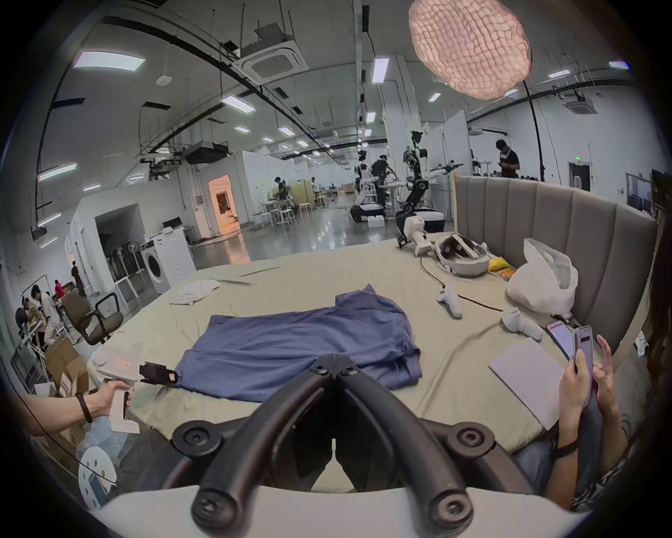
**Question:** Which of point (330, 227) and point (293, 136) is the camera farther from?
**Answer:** point (293, 136)

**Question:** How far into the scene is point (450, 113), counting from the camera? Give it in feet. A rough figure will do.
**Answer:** approx. 21ft

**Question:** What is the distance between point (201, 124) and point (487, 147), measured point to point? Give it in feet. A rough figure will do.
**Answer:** approx. 44ft

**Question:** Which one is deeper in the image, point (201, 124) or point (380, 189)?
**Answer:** point (201, 124)

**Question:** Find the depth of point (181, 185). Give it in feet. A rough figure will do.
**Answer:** approx. 20ft

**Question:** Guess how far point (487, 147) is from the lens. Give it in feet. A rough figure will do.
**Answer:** approx. 23ft

